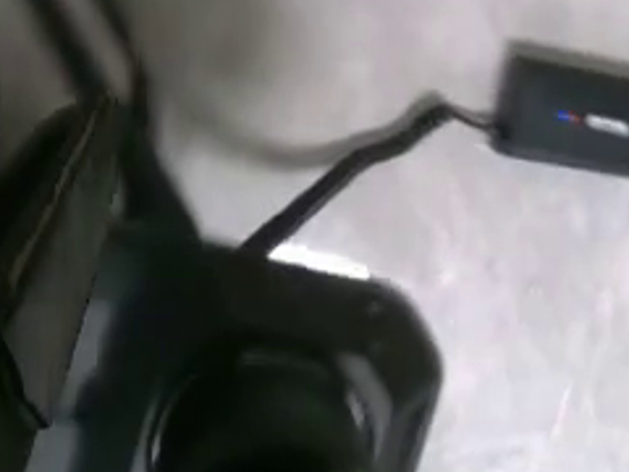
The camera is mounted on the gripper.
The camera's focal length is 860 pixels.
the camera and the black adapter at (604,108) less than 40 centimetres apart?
no

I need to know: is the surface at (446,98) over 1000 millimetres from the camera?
no

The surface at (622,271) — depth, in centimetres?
87.9 centimetres

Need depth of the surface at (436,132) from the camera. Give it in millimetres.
822 millimetres

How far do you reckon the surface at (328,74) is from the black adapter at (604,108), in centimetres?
26.9 centimetres

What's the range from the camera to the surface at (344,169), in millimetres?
821 millimetres

